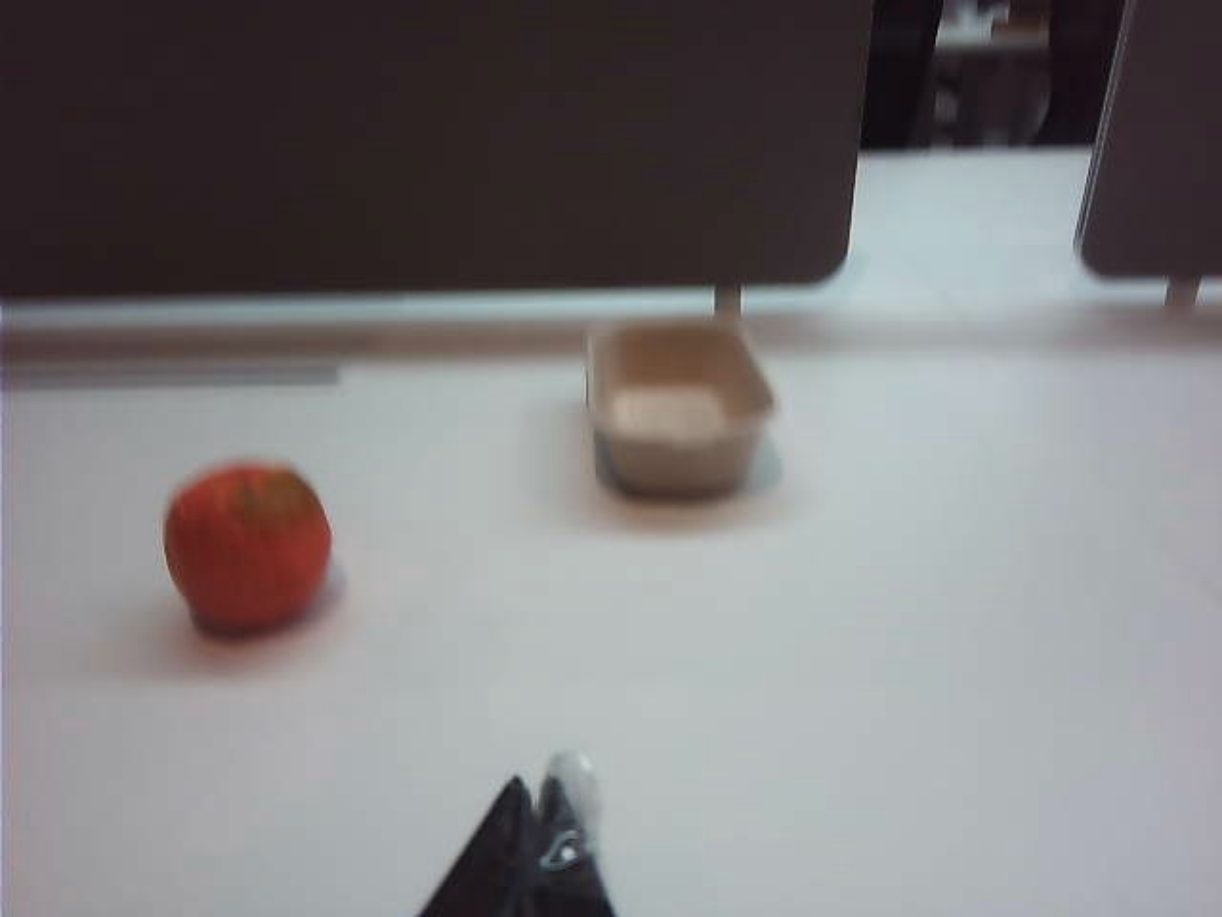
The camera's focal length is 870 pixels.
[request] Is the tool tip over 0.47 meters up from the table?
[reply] no
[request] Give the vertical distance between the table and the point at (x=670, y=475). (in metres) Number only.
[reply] 0.020
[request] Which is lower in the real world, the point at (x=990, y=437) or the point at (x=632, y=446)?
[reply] point at (x=990, y=437)
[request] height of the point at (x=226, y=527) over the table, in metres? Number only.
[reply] 0.060
